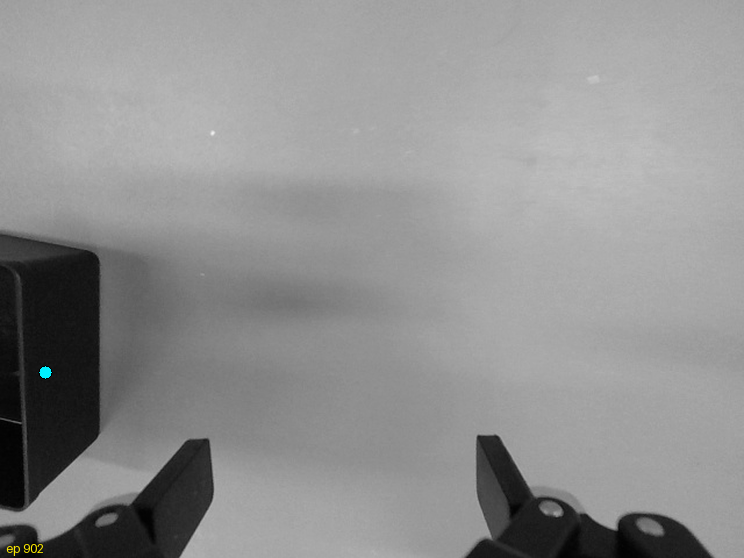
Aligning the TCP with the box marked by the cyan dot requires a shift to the left.
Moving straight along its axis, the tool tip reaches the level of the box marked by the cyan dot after 0.236 m.
